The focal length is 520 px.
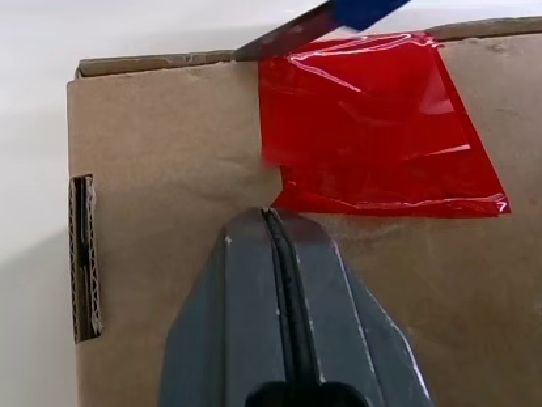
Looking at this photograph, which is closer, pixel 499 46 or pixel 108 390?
pixel 108 390

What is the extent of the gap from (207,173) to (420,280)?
49 mm

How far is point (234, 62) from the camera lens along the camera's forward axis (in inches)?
5.07

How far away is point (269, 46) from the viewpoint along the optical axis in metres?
0.127

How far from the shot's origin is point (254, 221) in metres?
0.082

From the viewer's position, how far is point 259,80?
126mm

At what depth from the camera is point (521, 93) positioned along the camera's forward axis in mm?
136

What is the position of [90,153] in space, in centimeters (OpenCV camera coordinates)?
(-4.0, -1.1, 11.2)

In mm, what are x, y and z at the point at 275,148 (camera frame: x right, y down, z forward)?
(1, -12, 117)

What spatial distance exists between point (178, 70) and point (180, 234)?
46 millimetres

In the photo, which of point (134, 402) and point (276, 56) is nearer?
point (134, 402)

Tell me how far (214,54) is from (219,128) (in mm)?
23

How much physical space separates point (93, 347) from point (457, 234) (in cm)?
7.6

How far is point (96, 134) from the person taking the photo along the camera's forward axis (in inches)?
4.51

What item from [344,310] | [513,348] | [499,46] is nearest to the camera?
[344,310]

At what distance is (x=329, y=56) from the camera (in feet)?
0.434

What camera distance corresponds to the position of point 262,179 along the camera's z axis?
112 millimetres
